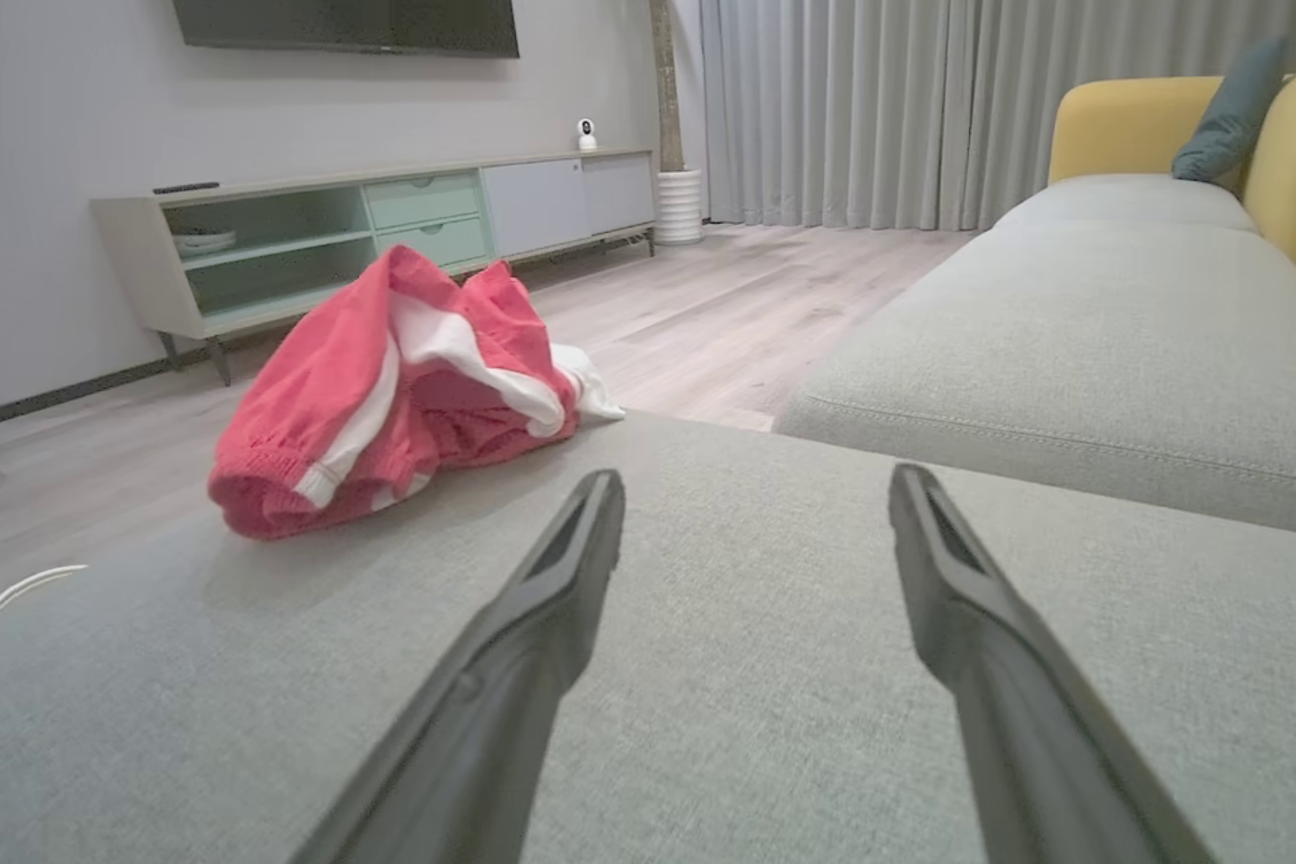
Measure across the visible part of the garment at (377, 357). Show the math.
Actual size ~ 12.5 cm
Opposite edges: (349, 284), (426, 484)
Size in pixels = sqrt((426 - 349)**2 + (484 - 284)**2) = 214 px
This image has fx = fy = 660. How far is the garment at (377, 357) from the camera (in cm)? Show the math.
Distance from the camera = focal length * actual size / size in pixels = 660 * 12.5 / 214 = 38.6 cm
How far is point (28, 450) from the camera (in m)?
1.48
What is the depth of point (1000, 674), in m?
0.07
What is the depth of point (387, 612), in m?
0.30
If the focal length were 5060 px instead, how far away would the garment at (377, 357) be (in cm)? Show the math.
Distance from the camera = focal length * actual size / size in pixels = 5060 * 12.5 / 214 = 295.6 cm
